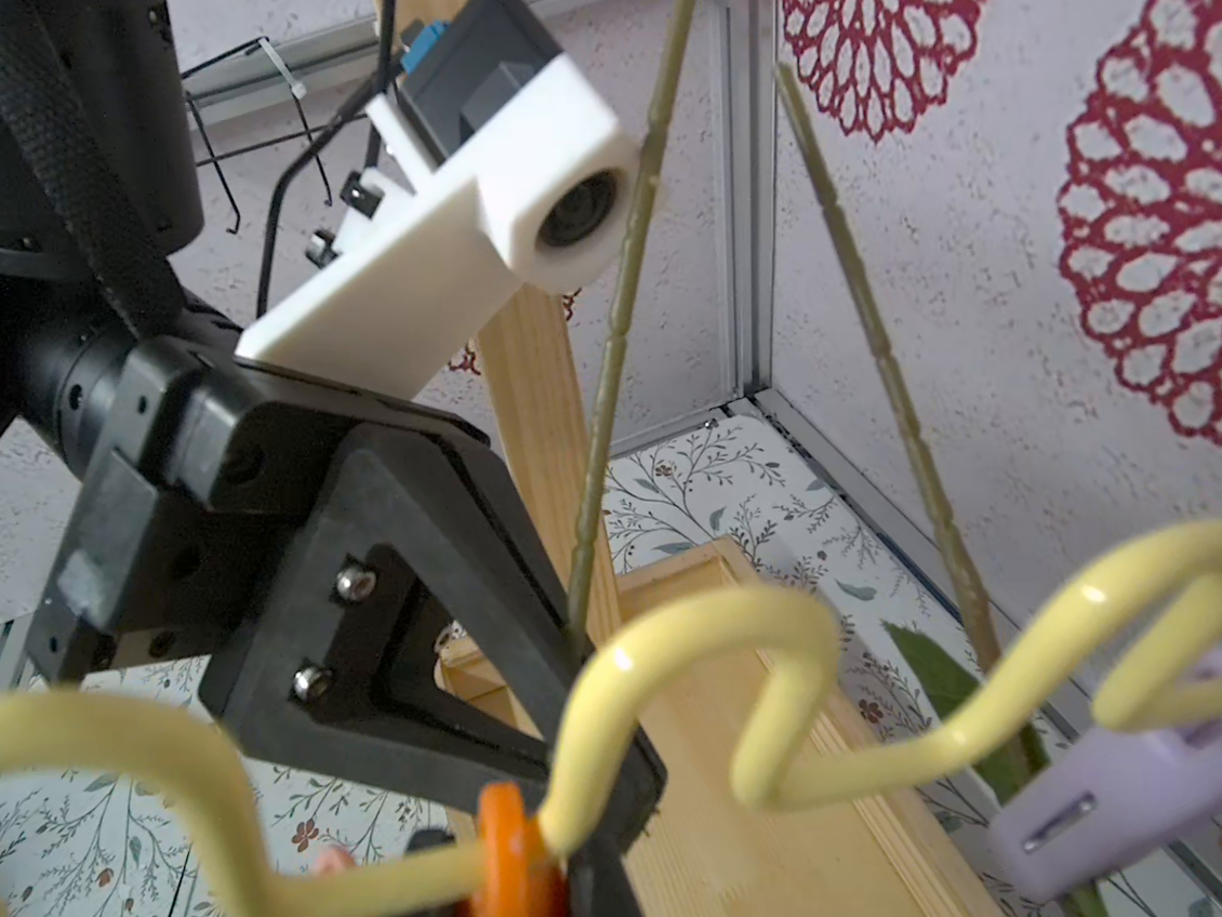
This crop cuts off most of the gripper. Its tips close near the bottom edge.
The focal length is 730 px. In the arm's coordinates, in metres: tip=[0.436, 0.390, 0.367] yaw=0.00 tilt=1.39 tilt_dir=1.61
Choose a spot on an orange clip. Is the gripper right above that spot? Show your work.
Orange clip: at (514, 916)
Spot straight below the gripper: (513, 877)
Gap right in the image ≈ 0.003 m
Gap up in the image ≈ -0.011 m
Image right, in the arm's axes = (cos(yaw), sin(yaw)) = (cos(0.00), sin(0.00)) = (1.000, 0.000)
Image up, in the arm's axes = (-sin(yaw), cos(yaw)) = (0.000, 1.000)
Move = gap right × image right + gap up × image up = 0.003 × (1.000, 0.000) + (-0.011) × (0.000, 1.000) = (0.003, -0.011) m
New position = tip + move = (0.436, 0.390) + (0.003, -0.011) = (0.439, 0.379) m
Distance to move = √(0.003² + (-0.011)²) = 0.011 m
Lined up (within 0.02 m)? 0.011 < 0.02, so yes
